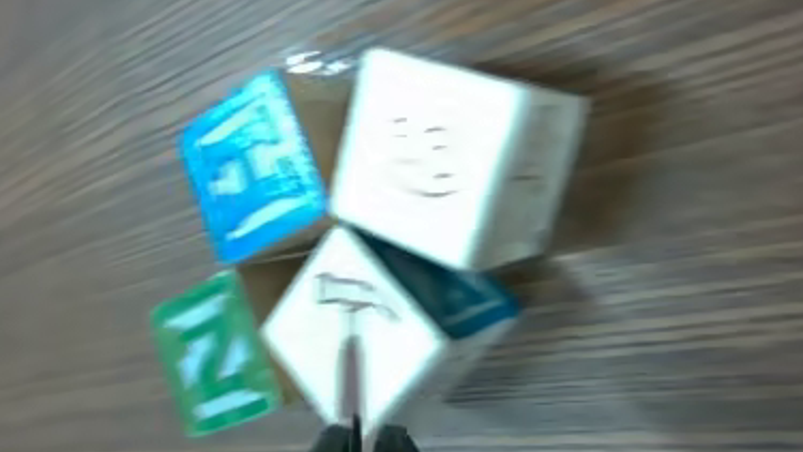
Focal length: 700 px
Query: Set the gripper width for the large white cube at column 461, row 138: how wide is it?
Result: 1.6 inches
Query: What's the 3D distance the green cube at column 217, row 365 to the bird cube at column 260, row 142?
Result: 1.9 inches
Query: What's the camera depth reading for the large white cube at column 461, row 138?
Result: 4.2 inches
